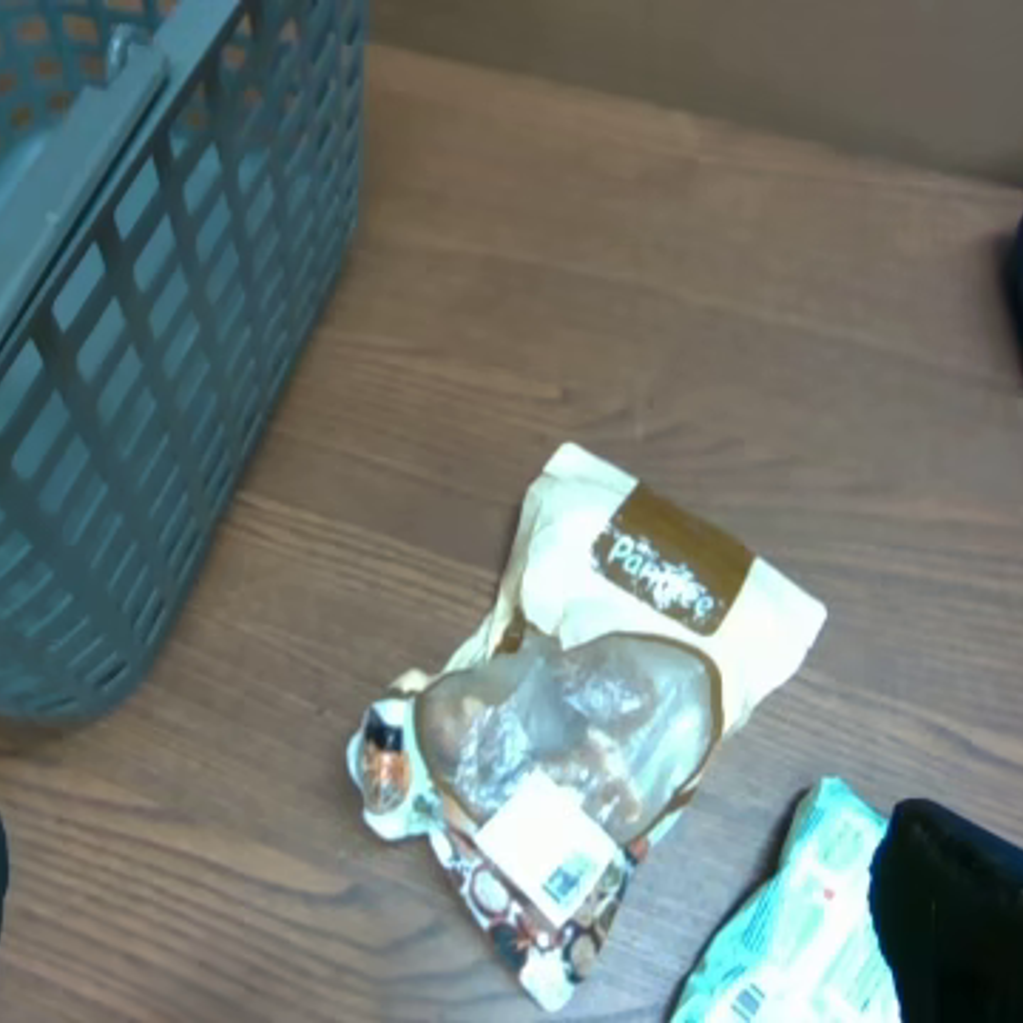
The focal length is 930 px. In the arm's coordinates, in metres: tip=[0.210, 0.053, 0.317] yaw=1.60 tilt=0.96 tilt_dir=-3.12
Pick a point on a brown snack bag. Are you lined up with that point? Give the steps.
Brown snack bag: pixel (529, 754)
Going straight down, the gripper lands at: (418, 978)
Error right in the image ≈ 0.046 m
Error up in the image ≈ 0.084 m
Image right, in the arm's axes = (cos(yaw), sin(yaw)) = (cos(1.60), sin(1.60)) = (-0.029, 1.000)
Image up, in the arm's axes = (-sin(yaw), cos(yaw)) = (-1.000, -0.029)
Move = error right × image right + error up × image up = 0.046 × (-0.029, 1.000) + 0.084 × (-1.000, -0.029) = (-0.085, 0.044) m
Target = tip + move = (0.210, 0.053) + (-0.085, 0.044) = (0.125, 0.097) m
Distance to move = √((-0.085)² + 0.044²) = 0.096 m
Lined up (within 0.02 m)? 0.096 ≥ 0.02, so no
